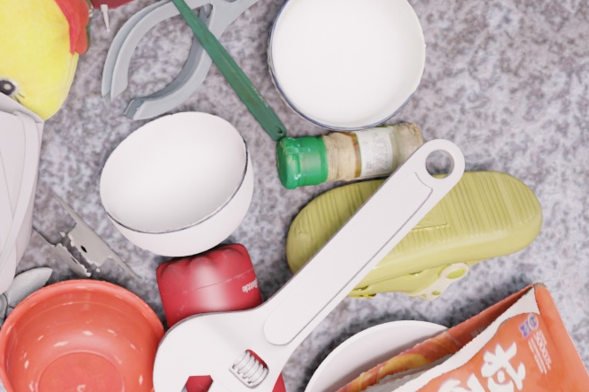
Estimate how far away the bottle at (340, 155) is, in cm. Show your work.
Edges: (277, 162), (423, 142)
True size ≈ 11.5 cm
Size in the image = √((423 − 277)² + (162 − 142)²) = 147 px
Focal length ≈ 820 px
Depth = focal length × true size / size in the image = 820 × 11.5 / 147 = 64.1 cm
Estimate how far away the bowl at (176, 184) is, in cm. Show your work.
Edges: (98, 184), (254, 184)
True size ≈ 11.5 cm
Size in the image = 254 − 98 = 156 px
Depth = focal length × true size / size in the image = 820 × 11.5 / 156 = 60.4 cm
